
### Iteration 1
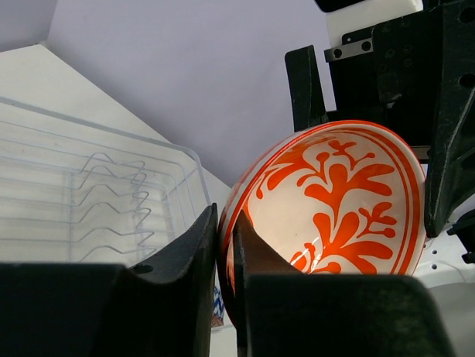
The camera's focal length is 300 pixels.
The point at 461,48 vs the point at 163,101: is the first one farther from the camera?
no

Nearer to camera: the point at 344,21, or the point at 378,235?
the point at 378,235

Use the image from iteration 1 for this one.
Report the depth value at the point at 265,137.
70.7 centimeters

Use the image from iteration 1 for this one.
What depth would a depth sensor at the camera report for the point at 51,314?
3.0 centimeters


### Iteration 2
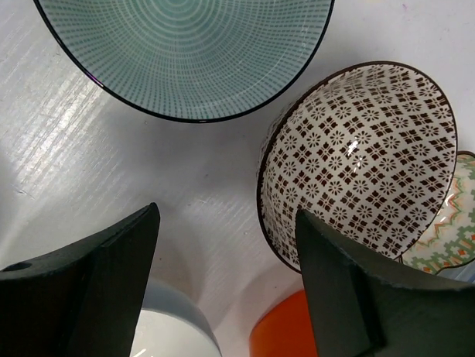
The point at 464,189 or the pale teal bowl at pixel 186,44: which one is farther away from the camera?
the point at 464,189


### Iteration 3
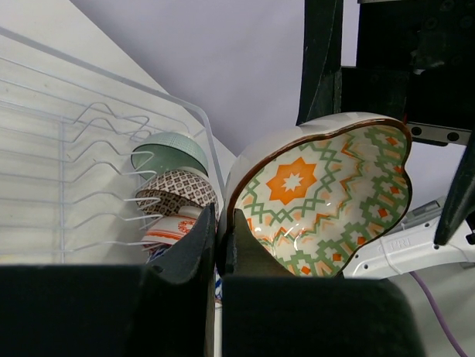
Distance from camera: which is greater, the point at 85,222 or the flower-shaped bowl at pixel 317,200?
the point at 85,222


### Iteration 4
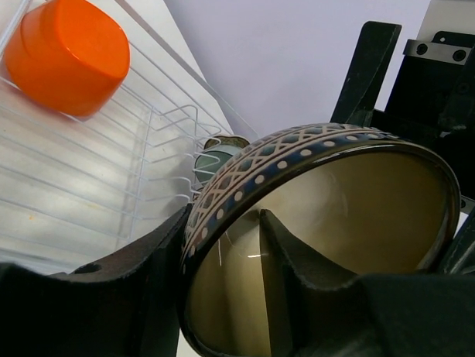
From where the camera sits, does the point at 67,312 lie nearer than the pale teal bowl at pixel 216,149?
yes

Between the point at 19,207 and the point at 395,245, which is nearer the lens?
the point at 395,245

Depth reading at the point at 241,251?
15.3 centimeters

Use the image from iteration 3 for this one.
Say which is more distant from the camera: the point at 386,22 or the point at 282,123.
the point at 282,123

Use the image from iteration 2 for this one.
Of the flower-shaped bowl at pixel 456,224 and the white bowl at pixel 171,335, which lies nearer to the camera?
the white bowl


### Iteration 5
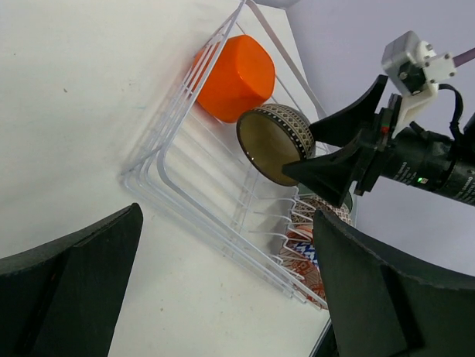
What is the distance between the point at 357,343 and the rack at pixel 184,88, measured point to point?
41.0 centimeters

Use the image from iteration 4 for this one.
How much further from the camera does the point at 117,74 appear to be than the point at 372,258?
17.0 centimeters

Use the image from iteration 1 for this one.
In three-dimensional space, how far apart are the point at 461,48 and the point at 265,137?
55.7 centimeters

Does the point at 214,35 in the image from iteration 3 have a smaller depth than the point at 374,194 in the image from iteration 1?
no

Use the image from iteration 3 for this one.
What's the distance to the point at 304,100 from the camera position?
17.2 centimeters

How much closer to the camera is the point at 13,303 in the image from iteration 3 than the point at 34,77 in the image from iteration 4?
27.6 centimeters

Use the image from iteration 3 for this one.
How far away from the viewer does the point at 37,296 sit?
3.1 centimeters

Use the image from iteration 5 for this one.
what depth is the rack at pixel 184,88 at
44.0 centimeters

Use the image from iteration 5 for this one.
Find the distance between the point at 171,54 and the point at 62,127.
20.0 centimeters

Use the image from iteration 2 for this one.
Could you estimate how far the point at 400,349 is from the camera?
5.7 centimeters

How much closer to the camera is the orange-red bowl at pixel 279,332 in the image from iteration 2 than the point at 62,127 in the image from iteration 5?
9.6 centimeters

